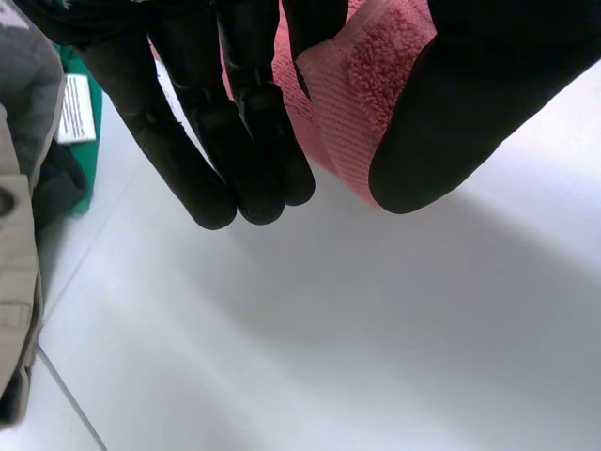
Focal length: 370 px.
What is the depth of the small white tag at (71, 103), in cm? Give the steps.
Actual span ≈ 4.6 cm
Edge pixels: (67, 74), (77, 142)
Span in pixels = √((77 - 67)² + (142 - 74)²) = 69 px
Depth = focal length · actual span / span in pixels = 370 · 4.6 / 69 = 24.7 cm
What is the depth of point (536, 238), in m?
0.18
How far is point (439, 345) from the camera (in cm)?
18.7
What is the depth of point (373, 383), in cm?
19.3
